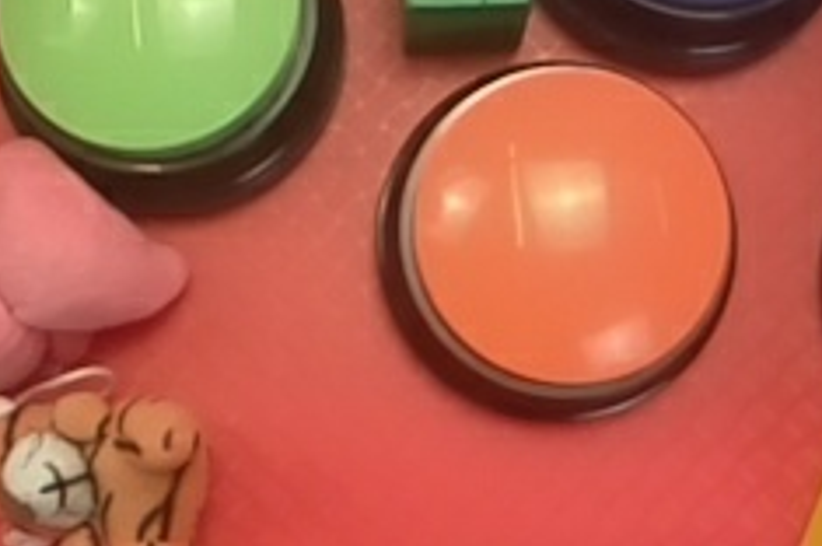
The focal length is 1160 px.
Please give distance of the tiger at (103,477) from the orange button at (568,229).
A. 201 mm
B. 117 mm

B

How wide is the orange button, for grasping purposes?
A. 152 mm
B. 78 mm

B

